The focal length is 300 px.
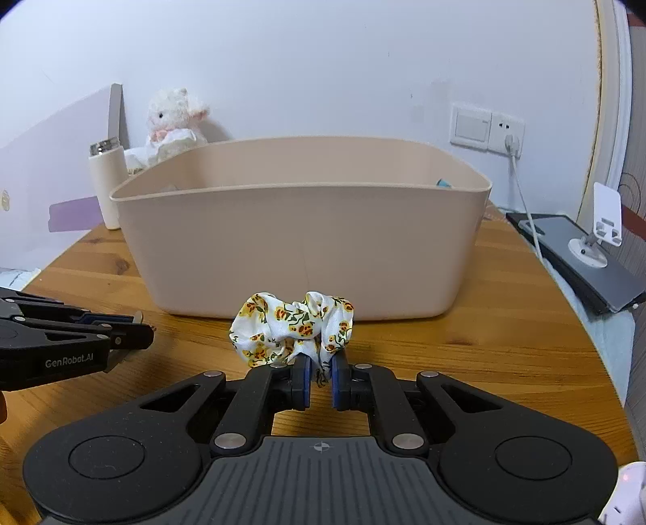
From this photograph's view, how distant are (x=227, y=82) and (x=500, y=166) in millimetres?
611

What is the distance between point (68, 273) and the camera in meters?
0.318

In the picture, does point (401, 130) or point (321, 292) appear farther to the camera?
point (401, 130)

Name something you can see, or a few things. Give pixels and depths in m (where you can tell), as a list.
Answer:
- white floral scrunchie (291, 327): 0.120 m
- white phone stand (594, 242)
- cable (525, 210)

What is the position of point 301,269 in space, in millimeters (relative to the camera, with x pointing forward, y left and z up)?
(189, 11, 9)

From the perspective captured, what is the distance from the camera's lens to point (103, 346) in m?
0.128

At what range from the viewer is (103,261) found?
33.7 centimetres

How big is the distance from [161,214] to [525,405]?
0.274 meters

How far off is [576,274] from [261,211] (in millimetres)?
506

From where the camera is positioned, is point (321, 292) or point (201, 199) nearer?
point (201, 199)

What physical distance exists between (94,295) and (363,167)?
0.348 m

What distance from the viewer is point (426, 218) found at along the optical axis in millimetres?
167

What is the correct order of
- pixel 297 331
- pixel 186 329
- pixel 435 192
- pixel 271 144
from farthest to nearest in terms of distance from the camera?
pixel 271 144 → pixel 186 329 → pixel 435 192 → pixel 297 331

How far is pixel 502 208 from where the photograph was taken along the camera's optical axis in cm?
58.3

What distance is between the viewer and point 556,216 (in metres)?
0.530

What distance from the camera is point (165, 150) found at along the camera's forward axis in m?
0.481

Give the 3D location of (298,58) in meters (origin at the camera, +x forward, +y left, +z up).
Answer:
(0.476, 0.040, 0.444)

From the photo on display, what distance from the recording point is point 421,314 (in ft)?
0.731
